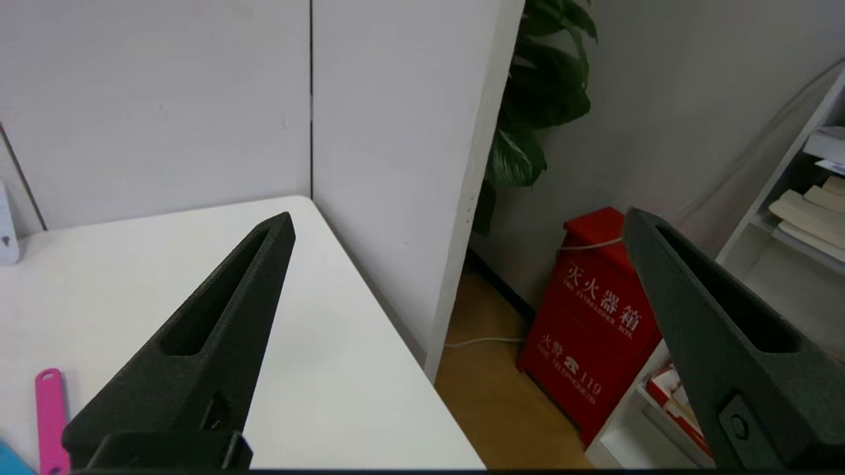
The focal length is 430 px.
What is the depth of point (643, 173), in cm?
111.3
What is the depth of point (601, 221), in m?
1.141
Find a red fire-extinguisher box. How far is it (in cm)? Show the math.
Pixel: (593, 330)
Edges: (538, 307), (656, 348)
Size in the image = √((656 − 538)² + (348 − 307)²) = 125 px
Real size ≈ 35.0 cm
Depth = focal length × real size / size in the image = 430 × 35.0 / 125 = 120.4 cm
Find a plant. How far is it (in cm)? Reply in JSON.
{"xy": [541, 99], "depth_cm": 83.7}
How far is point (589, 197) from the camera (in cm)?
126.8
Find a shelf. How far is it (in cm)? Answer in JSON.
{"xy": [808, 249], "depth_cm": 66.5}
